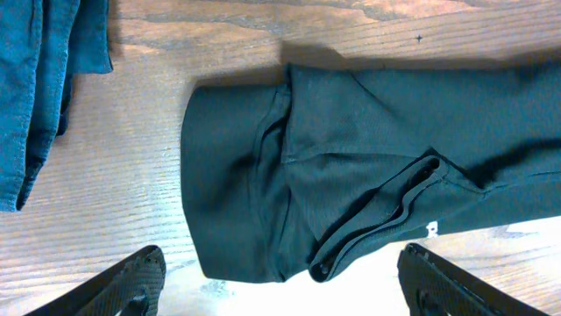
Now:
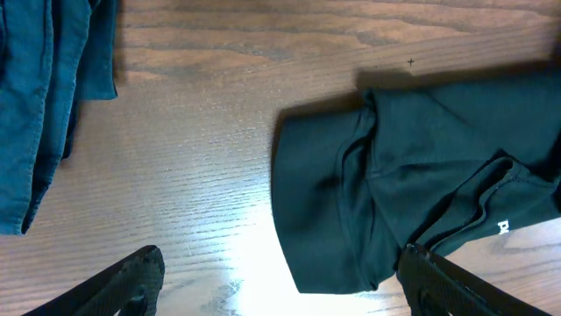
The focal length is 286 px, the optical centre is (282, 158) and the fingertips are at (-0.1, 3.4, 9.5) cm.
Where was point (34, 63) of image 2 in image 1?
[23, 30]
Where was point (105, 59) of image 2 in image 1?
[99, 29]
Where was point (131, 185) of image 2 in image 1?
[130, 164]
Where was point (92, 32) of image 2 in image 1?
[84, 0]
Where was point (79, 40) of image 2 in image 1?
[70, 7]
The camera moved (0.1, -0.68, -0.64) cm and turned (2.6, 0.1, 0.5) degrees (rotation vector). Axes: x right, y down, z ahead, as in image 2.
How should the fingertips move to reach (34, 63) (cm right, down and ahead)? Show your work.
In image 1: (23, 30)
Lens distortion: small
Corrected for the turn = (23, 30) rotated by (-2.6, -0.1, -0.5) degrees = (26, 47)
Parallax in y = 47 − 63 = -16 px
Pixels from centre = 47 − 158 = -111 px
Depth = (focal length × move down − pixels from centre × move ahead) ÷ parallax = (286 × (-0.68) − (-111) × (-0.64)) ÷ (-16) = (-194.48 − 71.04) ÷ (-16) = -265.52 ÷ (-16) = 16.6 cm
Right of the camera ≈ -14.6 cm
Down from the camera ≈ -5.6 cm
From the fingertips = (right, down, depth) − fingertips = (-14.6, -5.6, 16.6) − (-0.1, 3.4, 9.5) = (-14.5, -9.0, 7.1) cm
If I closed now, would that point be between the fingertips? no
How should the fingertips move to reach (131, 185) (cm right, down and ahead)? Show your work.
In image 1: (130, 164)
Lens distortion: small
Corrected for the turn = (130, 164) rotated by (-2.6, -0.1, -0.5) degrees = (129, 178)
Parallax in y = 178 − 185 = -7 px, too small to triangulate
Estimated depth ≈ 23.9 cm
Right of the camera = (x − centre x) × depth ÷ focal length = (131 − 282) × 23.9 ÷ 286 = -12.6 cm
Down from the camera = (y − centre y) × depth ÷ focal length = (185 − 158) × 23.9 ÷ 286 = 2.3 cm
From the fingertips = (right, down, depth) − fingertips = (-12.6, 2.3, 23.9) − (-0.1, 3.4, 9.5) = (-12.5, -1.1, 14.4) cm
If I closed now, would that point be between the fingertips? no
